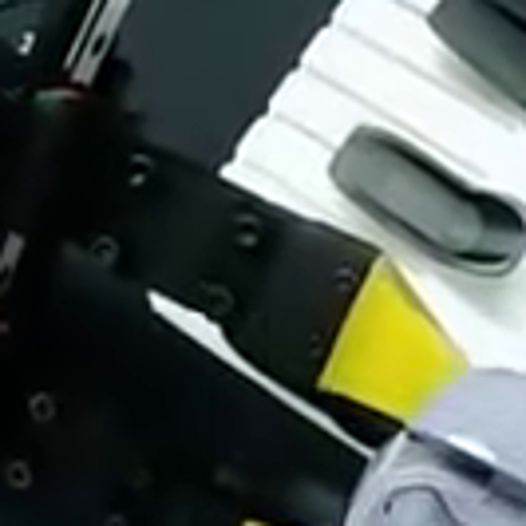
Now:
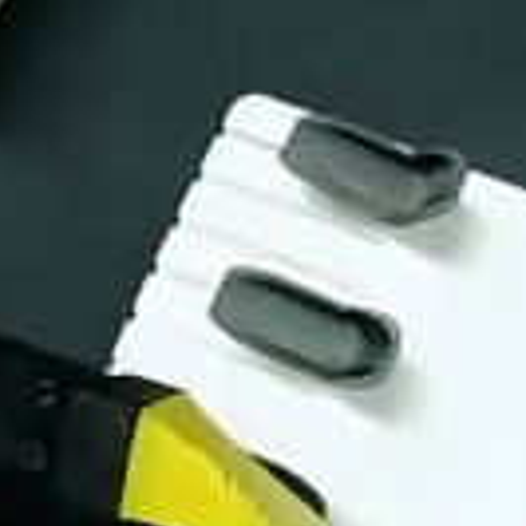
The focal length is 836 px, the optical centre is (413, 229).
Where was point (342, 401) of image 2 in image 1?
[449, 284]
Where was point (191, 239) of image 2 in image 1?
[314, 89]
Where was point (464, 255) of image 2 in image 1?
out of view
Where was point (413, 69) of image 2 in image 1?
out of view
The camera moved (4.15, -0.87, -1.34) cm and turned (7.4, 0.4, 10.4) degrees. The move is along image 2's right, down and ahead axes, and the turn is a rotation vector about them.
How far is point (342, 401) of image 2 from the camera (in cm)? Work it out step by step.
Match in image 1: (449, 284)
Lens distortion: small
Corrected for the turn = (449, 284) rotated by (-7.4, -0.4, -10.4) degrees = (463, 386)
Parallax in x = 463 − 342 = 121 px
Pixels from centre = 463 − 413 = 50 px
Depth = (focal length × move right − pixels from centre × move ahead) / parallax = (836 × 4.15 − 50 × (-1.34)) / 121 = (3469.4 − (-67)) / 121 = 3536.4 / 121 = 29.2 cm
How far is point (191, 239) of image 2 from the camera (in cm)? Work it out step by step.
Match in image 1: (314, 89)
Lens distortion: small
Corrected for the turn = (314, 89) rotated by (-7.4, -0.4, -10.4) degrees = (296, 218)
Parallax in x = 296 − 191 = 105 px
Pixels from centre = 296 − 413 = -117 px
Depth = (focal length × move right − pixels from centre × move ahead) / parallax = (836 × 4.15 − (-117) × (-1.34)) / 105 = (3469.4 − 156.78) / 105 = 3312.62 / 105 = 31.5 cm
